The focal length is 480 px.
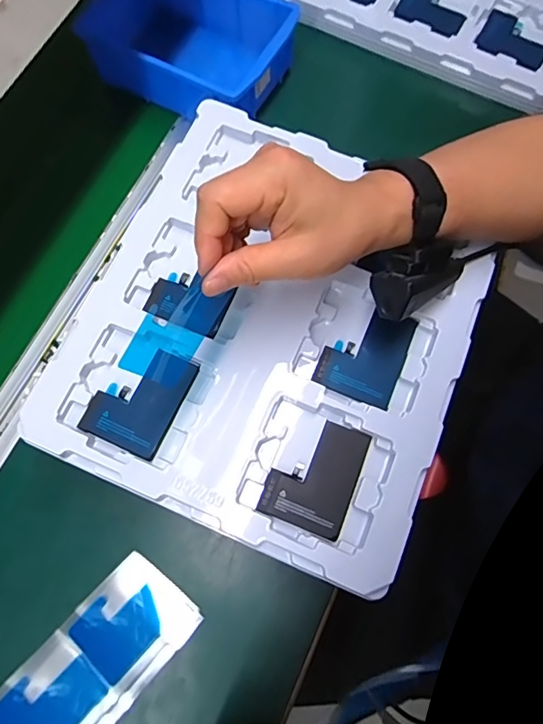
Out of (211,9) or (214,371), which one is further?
(211,9)

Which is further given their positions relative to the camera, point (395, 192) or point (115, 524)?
point (115, 524)

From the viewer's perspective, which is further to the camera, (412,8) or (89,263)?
(412,8)

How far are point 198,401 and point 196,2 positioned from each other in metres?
0.465

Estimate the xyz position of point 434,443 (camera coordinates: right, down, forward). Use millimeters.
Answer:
(113, 57, 332)

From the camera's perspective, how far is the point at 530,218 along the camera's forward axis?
0.344 meters

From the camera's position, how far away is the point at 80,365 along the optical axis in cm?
34.8

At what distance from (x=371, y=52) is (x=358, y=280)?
0.339m

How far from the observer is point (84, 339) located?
1.159ft

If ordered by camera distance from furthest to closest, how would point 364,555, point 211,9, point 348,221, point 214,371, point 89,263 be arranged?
point 211,9, point 89,263, point 214,371, point 364,555, point 348,221

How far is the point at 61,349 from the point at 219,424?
13.0cm

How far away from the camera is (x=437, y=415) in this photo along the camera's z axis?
33.8 centimetres

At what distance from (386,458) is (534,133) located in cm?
25.5

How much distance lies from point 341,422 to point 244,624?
0.604ft

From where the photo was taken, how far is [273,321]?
35.8 cm

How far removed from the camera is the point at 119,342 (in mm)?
359

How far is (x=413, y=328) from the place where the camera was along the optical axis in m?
0.366

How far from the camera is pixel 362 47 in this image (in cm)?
54.4

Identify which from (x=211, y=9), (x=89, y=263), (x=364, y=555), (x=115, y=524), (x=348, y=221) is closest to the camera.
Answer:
(x=348, y=221)

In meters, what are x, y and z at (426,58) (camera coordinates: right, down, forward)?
(0.169, -0.330, 0.519)

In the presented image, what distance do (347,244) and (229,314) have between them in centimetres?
12.5

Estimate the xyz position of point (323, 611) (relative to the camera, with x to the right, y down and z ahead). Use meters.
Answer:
(0.043, 0.206, 0.392)

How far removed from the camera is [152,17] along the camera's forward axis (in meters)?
0.538
